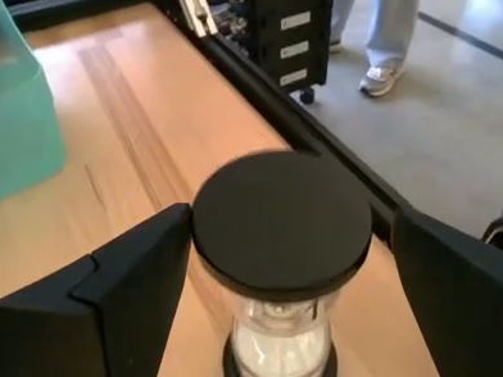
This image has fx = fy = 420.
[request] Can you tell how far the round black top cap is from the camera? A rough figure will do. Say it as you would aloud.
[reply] four inches
